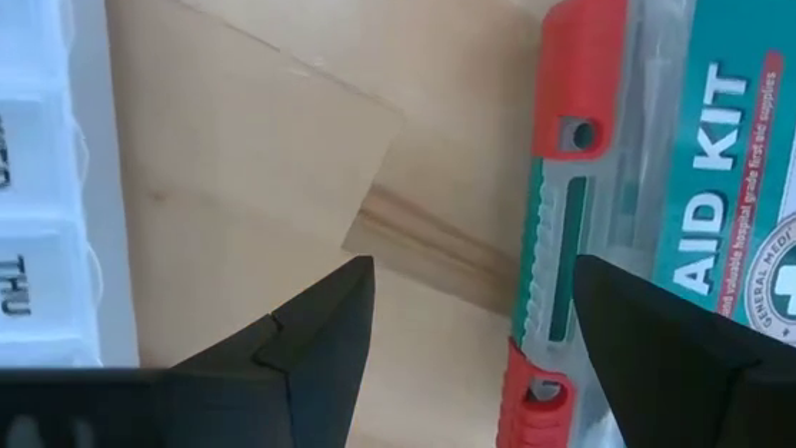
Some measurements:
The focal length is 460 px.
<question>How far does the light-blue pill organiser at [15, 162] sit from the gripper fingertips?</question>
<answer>9.7 centimetres</answer>
